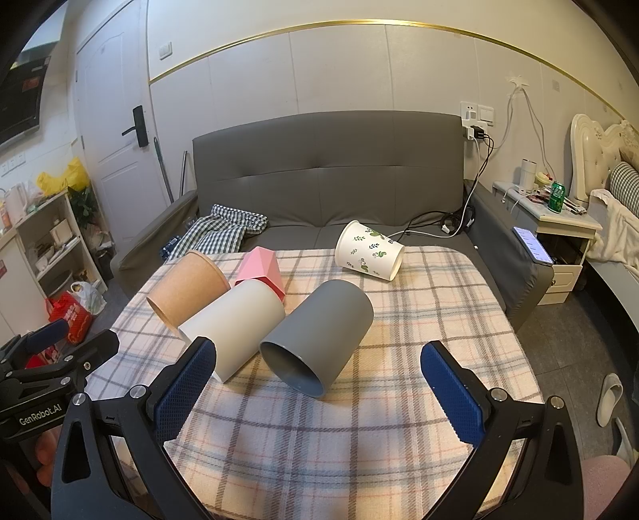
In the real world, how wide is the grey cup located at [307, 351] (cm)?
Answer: 6.3cm
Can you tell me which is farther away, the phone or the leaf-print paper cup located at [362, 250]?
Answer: the phone
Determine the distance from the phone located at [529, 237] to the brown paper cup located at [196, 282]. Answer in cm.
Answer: 77.3cm
